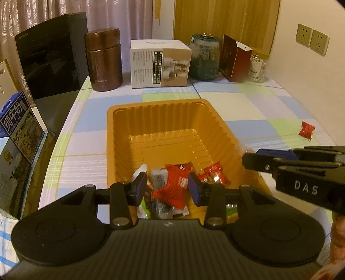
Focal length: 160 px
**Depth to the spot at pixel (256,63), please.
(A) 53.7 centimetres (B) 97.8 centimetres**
A

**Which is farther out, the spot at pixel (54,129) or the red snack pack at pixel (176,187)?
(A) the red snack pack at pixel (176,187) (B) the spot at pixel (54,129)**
B

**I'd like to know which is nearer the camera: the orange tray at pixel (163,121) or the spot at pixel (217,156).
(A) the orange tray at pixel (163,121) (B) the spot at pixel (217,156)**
B

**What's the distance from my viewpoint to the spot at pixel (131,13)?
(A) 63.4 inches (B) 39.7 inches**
B

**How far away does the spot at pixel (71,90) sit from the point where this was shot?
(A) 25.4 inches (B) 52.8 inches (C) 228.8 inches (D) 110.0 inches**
A

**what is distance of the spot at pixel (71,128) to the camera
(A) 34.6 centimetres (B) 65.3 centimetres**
A

